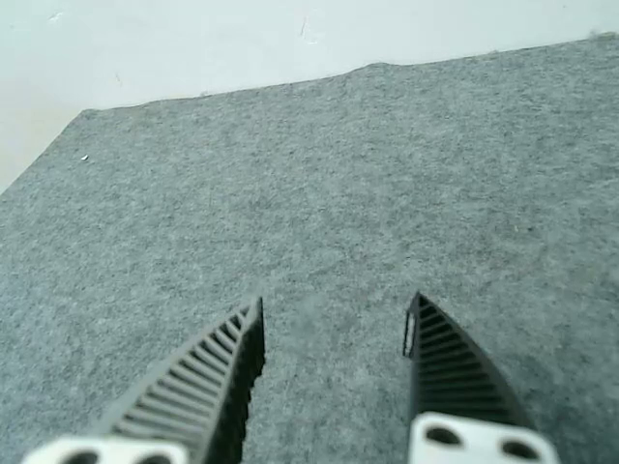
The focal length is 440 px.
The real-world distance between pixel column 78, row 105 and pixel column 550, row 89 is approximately 0.503 meters.
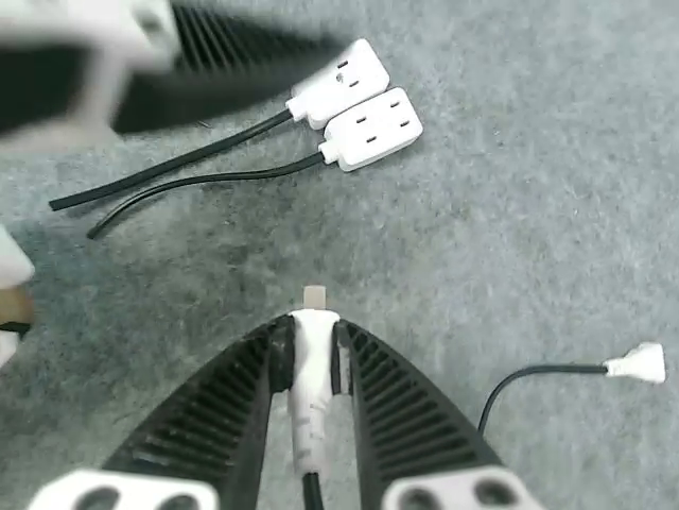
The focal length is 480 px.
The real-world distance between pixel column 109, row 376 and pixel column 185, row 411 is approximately 0.167 meters.
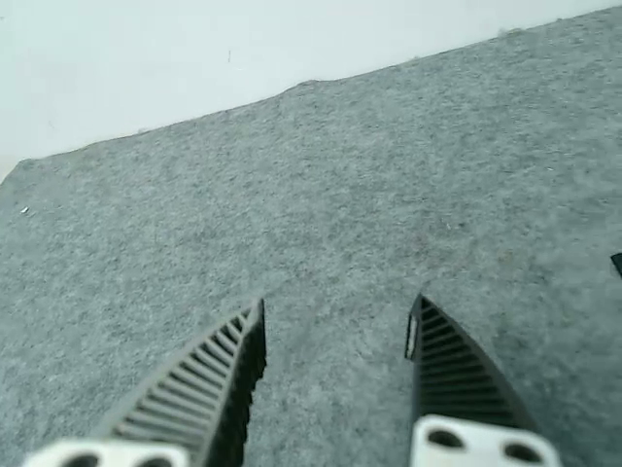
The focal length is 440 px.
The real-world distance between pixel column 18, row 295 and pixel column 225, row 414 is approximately 0.342 meters.
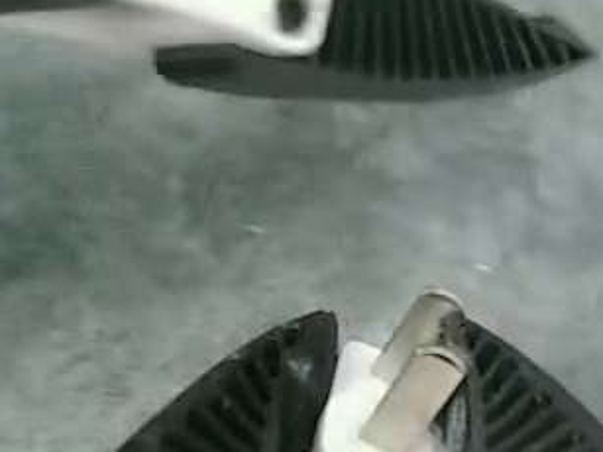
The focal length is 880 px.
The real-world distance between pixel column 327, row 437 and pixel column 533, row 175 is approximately 0.145 meters.
